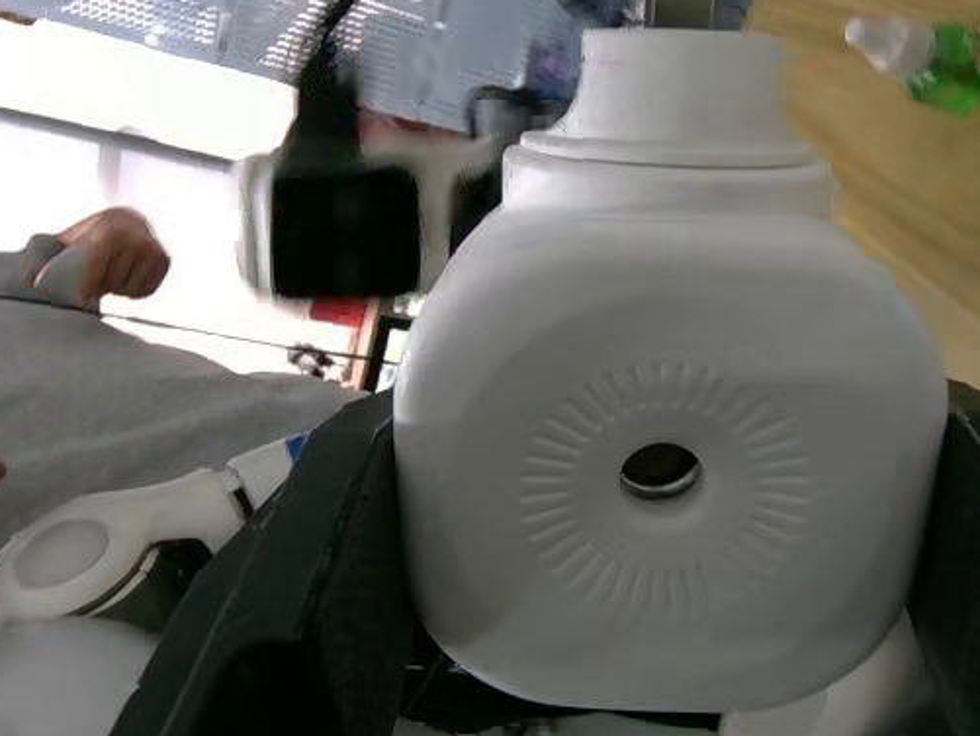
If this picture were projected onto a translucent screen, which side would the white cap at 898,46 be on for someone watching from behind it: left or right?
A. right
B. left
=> B
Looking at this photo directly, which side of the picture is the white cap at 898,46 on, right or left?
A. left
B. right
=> B
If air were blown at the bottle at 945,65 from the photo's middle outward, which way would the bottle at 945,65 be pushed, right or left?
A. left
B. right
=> B
